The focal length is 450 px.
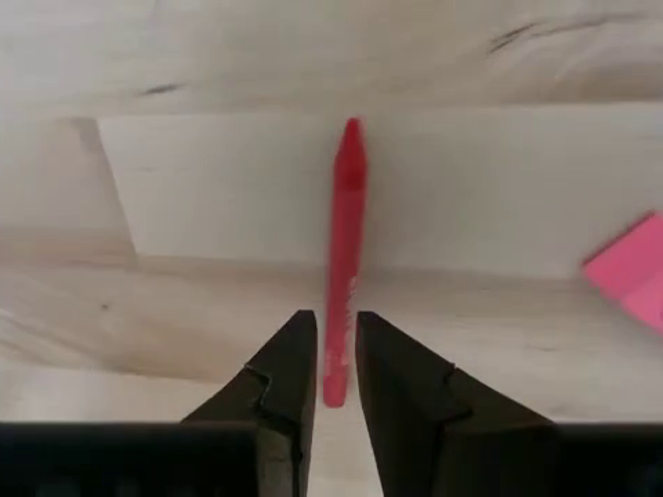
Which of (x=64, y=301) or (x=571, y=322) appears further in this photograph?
(x=64, y=301)

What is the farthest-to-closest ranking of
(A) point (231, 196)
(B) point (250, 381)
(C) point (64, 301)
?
1. (C) point (64, 301)
2. (A) point (231, 196)
3. (B) point (250, 381)

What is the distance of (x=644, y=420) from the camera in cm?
12.9

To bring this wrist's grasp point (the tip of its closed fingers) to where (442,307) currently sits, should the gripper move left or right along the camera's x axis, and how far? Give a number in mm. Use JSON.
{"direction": "right", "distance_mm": 27}

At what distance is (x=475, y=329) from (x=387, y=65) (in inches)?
2.78

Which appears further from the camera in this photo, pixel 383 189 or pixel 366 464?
pixel 366 464

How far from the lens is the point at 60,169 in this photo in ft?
0.374

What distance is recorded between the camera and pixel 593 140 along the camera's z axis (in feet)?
0.304

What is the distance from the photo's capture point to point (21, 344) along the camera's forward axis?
0.511ft

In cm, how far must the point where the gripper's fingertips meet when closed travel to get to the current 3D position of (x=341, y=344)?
1.8

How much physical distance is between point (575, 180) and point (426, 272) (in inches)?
1.50

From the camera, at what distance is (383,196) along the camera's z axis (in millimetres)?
105

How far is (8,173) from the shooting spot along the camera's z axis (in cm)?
11.7

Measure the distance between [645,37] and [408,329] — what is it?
0.263 feet

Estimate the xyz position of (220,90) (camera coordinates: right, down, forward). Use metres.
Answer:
(-0.025, -0.035, 0.098)

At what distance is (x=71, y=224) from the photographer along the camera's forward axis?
0.404 feet

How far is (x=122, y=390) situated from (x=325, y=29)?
14.2 centimetres

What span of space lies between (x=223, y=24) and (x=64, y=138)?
53 mm

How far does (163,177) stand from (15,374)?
4.76 inches

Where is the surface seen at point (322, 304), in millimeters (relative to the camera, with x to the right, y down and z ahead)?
(-3, 16, 125)

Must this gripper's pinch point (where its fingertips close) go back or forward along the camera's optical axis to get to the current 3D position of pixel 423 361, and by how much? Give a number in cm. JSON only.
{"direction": "back", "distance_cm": 3.0}

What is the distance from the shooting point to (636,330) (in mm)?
114

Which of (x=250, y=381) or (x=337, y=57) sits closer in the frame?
(x=250, y=381)

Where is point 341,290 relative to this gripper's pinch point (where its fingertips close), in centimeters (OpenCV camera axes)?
(0.0, -0.8, 0.9)

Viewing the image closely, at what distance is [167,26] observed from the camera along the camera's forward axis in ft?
0.302

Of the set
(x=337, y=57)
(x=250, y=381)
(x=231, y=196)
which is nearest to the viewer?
(x=250, y=381)

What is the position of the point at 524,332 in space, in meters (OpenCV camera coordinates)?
(0.049, 0.022, 0.119)
